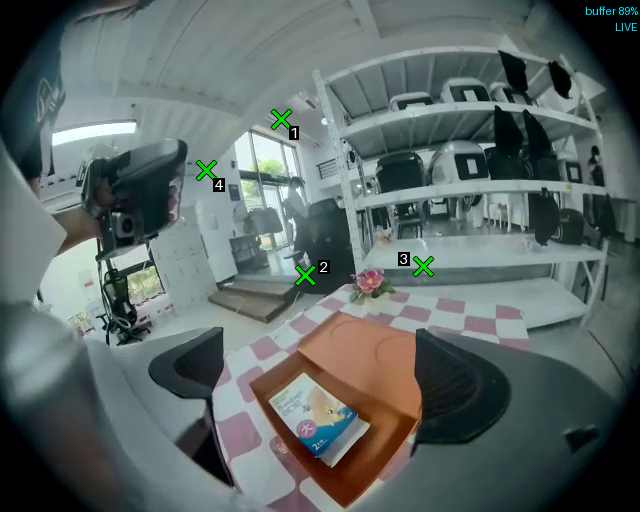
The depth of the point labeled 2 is 149 cm.
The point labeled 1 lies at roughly 390 cm from the camera.
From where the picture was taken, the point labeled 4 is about 249 cm away.
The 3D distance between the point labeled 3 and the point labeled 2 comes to 104 cm.
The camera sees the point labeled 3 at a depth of 72 cm.
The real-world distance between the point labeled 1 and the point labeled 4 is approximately 326 cm.
